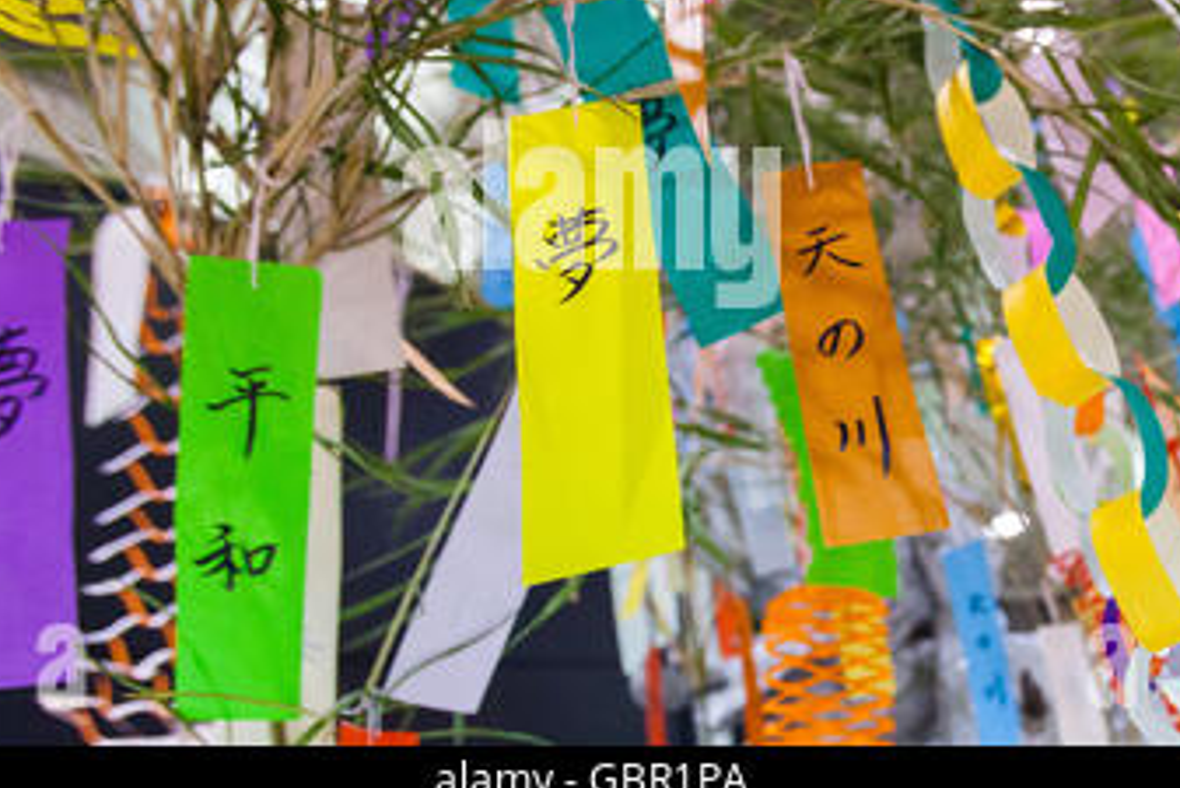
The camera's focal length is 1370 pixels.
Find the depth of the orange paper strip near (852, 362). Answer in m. Estimated at 0.58 m.
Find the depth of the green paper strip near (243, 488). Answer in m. Estimated at 0.52 m.
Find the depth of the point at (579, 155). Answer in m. Estimated at 0.53 m.
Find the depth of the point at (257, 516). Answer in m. Estimated at 0.51 m.
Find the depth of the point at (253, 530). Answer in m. Estimated at 0.51 m.
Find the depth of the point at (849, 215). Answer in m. Estimated at 0.60 m.
